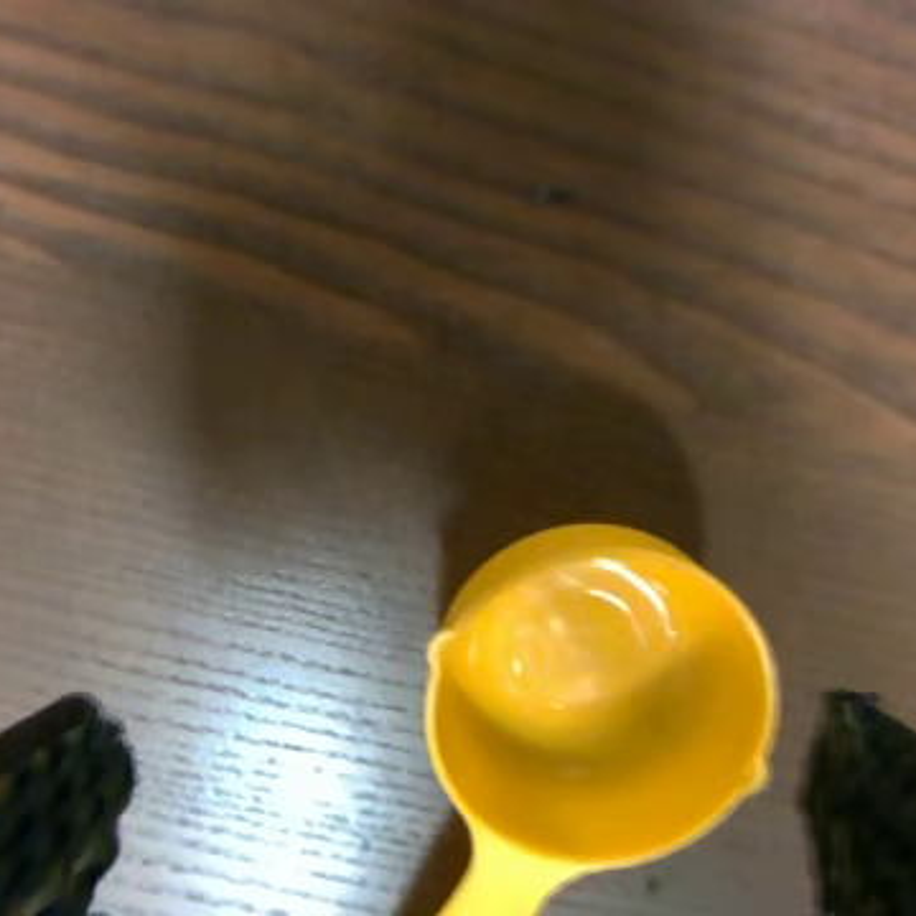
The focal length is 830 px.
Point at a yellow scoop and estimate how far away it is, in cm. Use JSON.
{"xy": [601, 713], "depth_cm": 17.9}
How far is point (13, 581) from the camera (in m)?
0.17
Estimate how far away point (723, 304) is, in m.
0.18
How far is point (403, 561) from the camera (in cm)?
17.6
